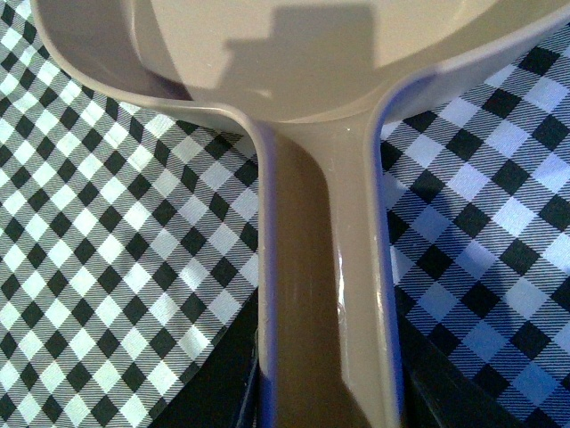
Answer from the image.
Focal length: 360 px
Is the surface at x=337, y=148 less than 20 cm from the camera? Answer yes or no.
yes
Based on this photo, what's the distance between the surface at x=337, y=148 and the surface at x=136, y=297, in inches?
approx. 4.7 in
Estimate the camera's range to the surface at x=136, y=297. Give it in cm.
approx. 16.3 cm
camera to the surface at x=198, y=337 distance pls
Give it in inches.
approx. 6.0 in
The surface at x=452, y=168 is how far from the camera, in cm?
approx. 13.5 cm
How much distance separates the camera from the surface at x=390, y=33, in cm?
approx. 14.9 cm
